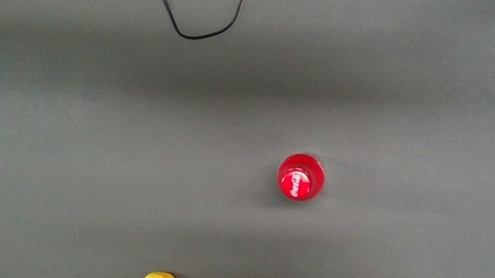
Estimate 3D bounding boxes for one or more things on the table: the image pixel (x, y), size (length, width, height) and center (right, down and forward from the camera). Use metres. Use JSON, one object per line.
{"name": "red bottle cap", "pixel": [301, 177], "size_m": [0.043, 0.041, 0.175], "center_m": [0.062, 0.039, 0.440]}

